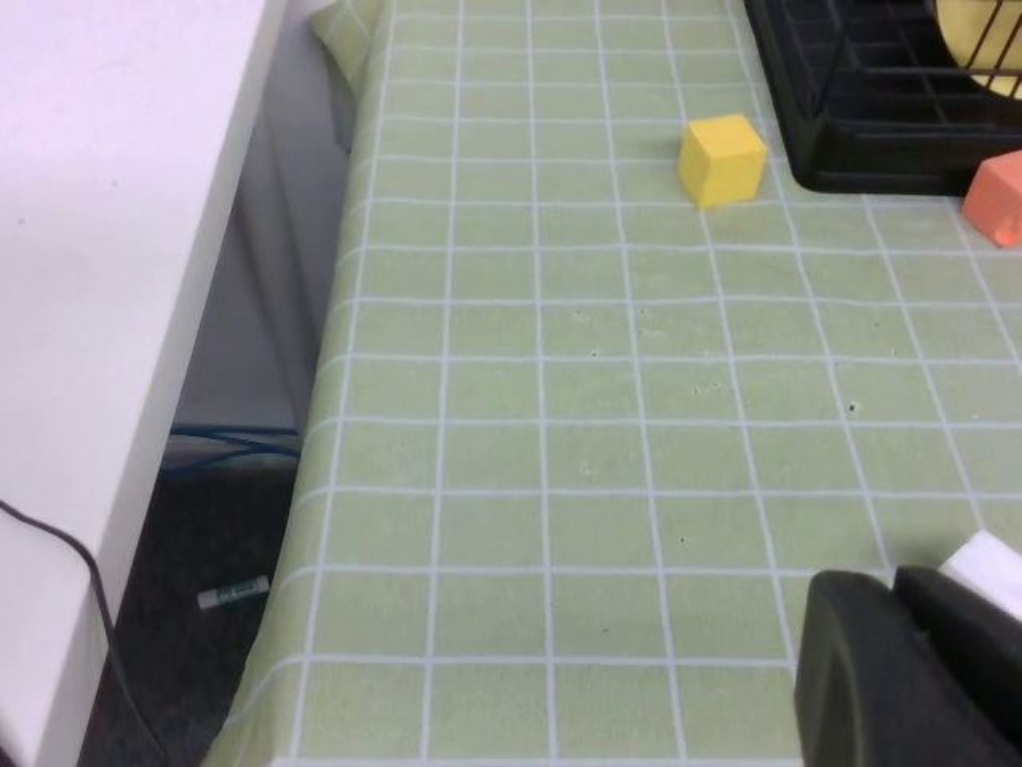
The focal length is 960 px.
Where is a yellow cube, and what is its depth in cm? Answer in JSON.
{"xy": [722, 163], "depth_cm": 56.2}
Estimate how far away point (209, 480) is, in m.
1.554
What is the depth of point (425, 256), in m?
0.562
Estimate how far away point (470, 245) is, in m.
0.568
